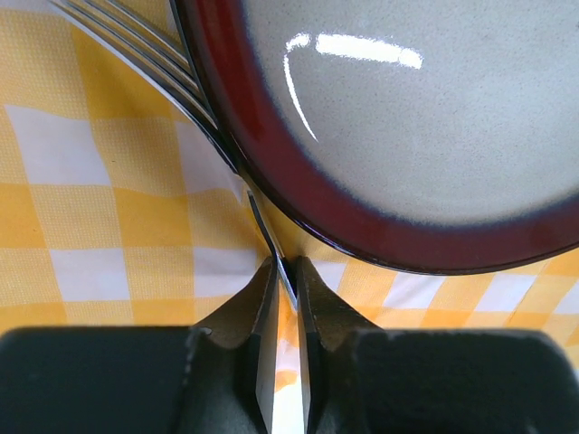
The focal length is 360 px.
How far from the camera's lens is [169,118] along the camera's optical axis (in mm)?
107

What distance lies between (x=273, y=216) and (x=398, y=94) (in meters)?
0.058

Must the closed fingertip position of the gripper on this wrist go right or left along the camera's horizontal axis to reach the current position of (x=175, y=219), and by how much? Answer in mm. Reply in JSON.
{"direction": "left", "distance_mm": 39}

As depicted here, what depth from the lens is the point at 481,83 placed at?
0.109m

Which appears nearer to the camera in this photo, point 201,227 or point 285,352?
point 201,227

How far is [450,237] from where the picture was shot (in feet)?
0.443

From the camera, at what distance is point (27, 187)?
0.112 metres

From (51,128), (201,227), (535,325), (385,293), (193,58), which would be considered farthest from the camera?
(535,325)

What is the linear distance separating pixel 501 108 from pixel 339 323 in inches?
3.55

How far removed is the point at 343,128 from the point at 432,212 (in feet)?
0.165

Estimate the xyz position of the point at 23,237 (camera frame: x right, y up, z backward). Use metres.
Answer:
(-0.092, -0.005, -0.121)

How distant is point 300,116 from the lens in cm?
10.6

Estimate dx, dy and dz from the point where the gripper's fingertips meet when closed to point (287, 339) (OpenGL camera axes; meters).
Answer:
(0.000, -0.039, -0.020)

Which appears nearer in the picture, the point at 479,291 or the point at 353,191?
the point at 353,191

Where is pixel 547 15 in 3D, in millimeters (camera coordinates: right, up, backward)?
(74, 60, -101)

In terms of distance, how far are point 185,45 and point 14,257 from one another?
0.101 metres

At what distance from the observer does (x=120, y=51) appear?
3.74 inches

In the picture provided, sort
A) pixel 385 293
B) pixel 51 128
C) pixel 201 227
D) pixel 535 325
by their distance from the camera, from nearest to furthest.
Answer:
1. pixel 51 128
2. pixel 201 227
3. pixel 385 293
4. pixel 535 325

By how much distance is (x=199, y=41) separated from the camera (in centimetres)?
8.2

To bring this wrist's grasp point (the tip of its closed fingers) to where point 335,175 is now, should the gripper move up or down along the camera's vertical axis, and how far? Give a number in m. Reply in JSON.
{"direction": "up", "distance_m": 0.033}

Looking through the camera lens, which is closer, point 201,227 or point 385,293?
point 201,227

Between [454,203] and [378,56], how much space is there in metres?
0.063

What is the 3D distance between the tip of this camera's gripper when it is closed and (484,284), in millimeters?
98

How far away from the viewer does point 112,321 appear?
0.486ft

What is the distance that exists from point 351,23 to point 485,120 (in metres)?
0.056

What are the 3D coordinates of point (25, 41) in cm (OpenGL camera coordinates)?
(-6.9, 4.7, -9.1)

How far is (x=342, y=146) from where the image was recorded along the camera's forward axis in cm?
11.3
